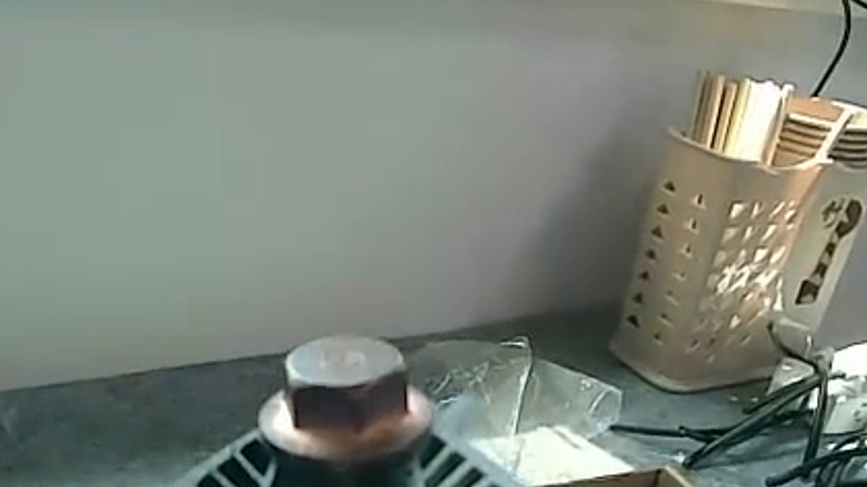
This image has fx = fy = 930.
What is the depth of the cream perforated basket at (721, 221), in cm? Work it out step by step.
Actual size ~ 15.4 cm
Opposite edges: (684, 391), (740, 162)
Apparent size = sqrt((740 - 684)**2 + (391 - 162)**2) = 236 px
Depth = focal length * actual size / apparent size = 930 * 15.4 / 236 = 60.7 cm
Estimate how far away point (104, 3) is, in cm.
44.1
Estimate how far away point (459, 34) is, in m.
0.545
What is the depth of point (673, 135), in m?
0.588
